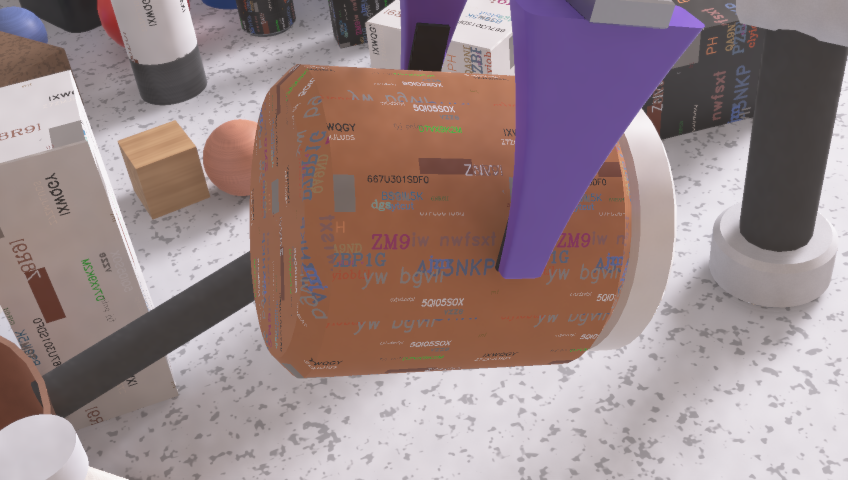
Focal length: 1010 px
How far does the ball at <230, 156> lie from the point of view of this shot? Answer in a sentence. The range from the camera to the ball at <230, 156> is 28.3 inches.
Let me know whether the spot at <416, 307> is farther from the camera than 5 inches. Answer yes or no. Yes
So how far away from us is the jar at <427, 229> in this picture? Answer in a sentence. The jar at <427, 229> is at a depth of 9.9 inches.
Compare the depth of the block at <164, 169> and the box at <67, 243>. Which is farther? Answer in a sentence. Checking the block at <164, 169> against the box at <67, 243>, the farther from the camera turns out to be the block.
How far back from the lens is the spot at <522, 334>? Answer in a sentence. The distance from the camera to the spot at <522, 334> is 10.8 inches.
